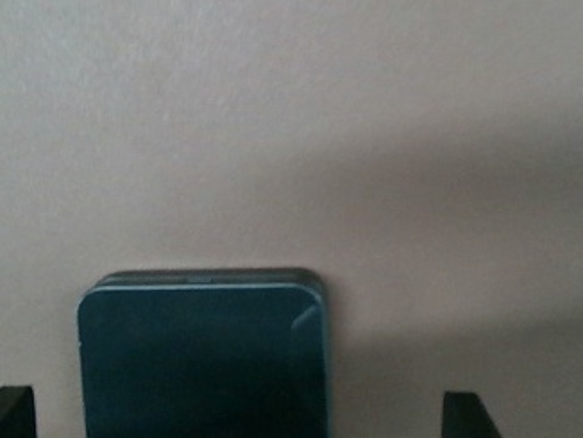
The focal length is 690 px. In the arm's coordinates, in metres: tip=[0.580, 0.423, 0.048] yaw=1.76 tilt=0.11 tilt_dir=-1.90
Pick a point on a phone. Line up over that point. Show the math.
Phone: pixel (204, 363)
Going straight down, the gripper lands at: (263, 357)
Offset right in the picture: about -0.018 m
Offset up in the picture: about -0.003 m
Picture right, in the arm's axes = (cos(yaw), sin(yaw)) = (cos(1.76), sin(1.76)) = (-0.188, 0.982)
Picture up, in the arm's axes = (-sin(yaw), cos(yaw)) = (-0.982, -0.188)
Move = offset right * picture right + offset up * picture up = -0.018 * (-0.188, 0.982) + (-0.003) * (-0.982, -0.188) = (0.006, -0.017) m
Target = tip + move = (0.580, 0.423) + (0.006, -0.017) = (0.586, 0.406) m
Distance to move = sqrt(0.006^2 + (-0.017)^2) = 0.018 m
Lined up already (within 0.02 m)? 0.018 < 0.02, so yes
